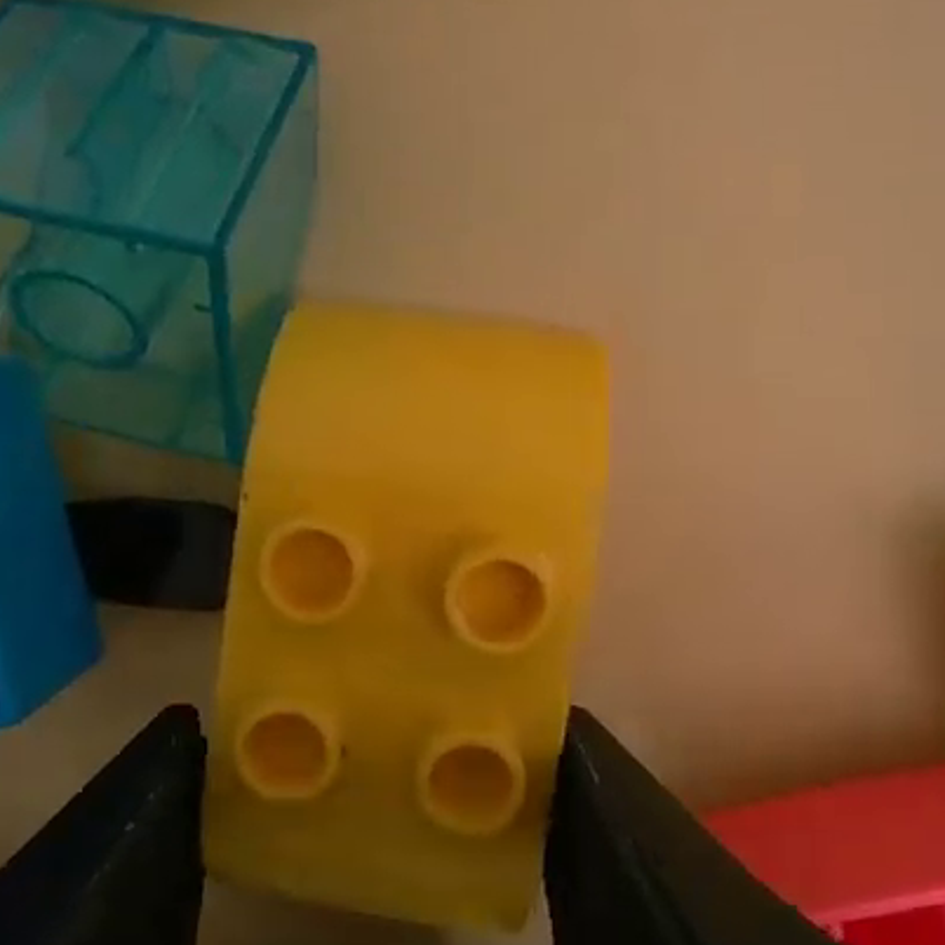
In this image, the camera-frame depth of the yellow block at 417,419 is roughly 82mm.
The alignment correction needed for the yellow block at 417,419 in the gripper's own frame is 4mm right and 37mm up.
